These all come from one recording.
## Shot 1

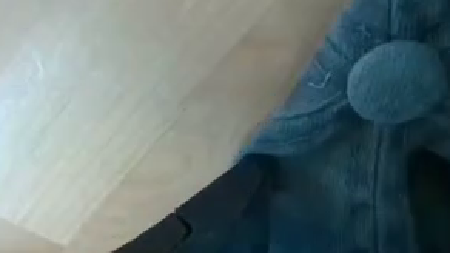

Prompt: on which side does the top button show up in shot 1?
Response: Right.

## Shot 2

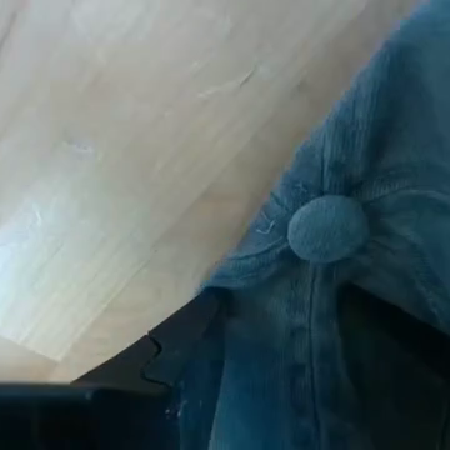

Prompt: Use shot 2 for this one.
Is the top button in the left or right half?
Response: Right.

